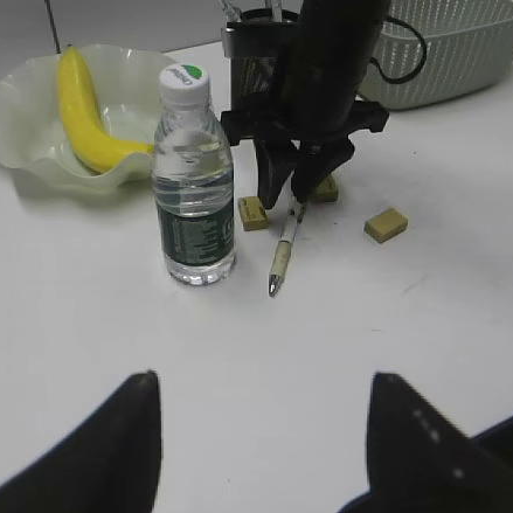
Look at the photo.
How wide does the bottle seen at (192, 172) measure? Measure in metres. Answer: 0.054 metres.
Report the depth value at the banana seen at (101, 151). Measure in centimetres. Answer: 52.3 centimetres.
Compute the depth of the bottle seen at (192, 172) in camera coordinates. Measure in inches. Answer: 14.6 inches.
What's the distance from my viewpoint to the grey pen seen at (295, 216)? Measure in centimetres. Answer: 51.1 centimetres.
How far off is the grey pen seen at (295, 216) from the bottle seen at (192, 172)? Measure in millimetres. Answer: 161 millimetres.
